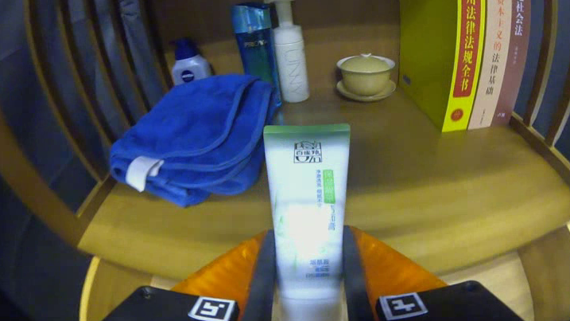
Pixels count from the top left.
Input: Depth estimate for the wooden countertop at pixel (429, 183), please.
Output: Approximately 21.3 cm.
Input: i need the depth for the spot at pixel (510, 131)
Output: Approximately 23.8 cm.
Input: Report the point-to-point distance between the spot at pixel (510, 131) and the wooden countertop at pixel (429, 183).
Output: Approximately 16.8 cm.
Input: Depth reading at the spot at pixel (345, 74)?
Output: Approximately 33.0 cm.
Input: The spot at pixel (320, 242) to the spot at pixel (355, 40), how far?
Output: Approximately 35.8 cm.
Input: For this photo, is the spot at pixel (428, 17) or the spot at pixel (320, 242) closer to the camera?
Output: The spot at pixel (320, 242).
